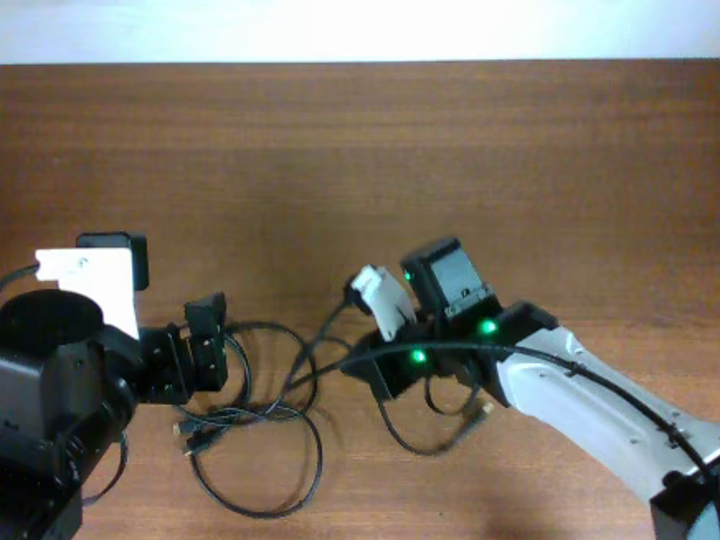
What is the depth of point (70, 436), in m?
0.453
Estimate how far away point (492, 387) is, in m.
0.631
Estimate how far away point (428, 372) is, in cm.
73.4
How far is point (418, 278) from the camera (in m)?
0.684
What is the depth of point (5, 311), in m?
0.424
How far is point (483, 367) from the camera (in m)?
0.628
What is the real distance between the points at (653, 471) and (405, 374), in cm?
31.6
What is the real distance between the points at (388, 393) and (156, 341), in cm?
28.7
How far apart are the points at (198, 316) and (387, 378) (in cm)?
26.1
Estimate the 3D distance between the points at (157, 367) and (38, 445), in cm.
12.9
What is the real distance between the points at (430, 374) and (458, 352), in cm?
10.3
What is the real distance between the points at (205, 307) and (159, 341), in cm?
4.0
